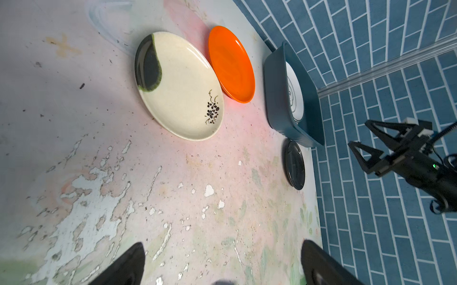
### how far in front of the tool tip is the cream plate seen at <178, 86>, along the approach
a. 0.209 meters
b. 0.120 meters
a

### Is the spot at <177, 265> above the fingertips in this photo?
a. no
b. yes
a

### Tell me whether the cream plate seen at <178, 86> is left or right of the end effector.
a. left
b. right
a

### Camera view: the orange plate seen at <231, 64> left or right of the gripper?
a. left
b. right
b

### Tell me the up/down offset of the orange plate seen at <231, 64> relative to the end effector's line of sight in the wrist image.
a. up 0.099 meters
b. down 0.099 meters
a

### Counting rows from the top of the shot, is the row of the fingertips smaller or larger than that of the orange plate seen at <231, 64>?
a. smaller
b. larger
b

